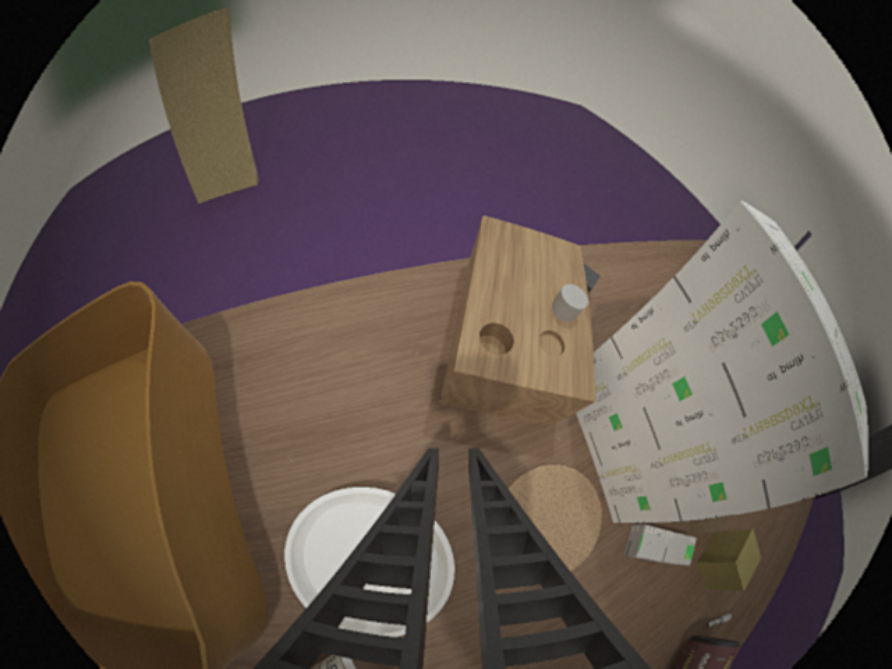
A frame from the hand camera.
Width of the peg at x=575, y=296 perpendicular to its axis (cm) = 2
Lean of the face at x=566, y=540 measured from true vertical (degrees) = 90
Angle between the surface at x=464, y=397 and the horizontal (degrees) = 90
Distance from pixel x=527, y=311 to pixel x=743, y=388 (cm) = 15
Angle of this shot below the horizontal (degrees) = 59
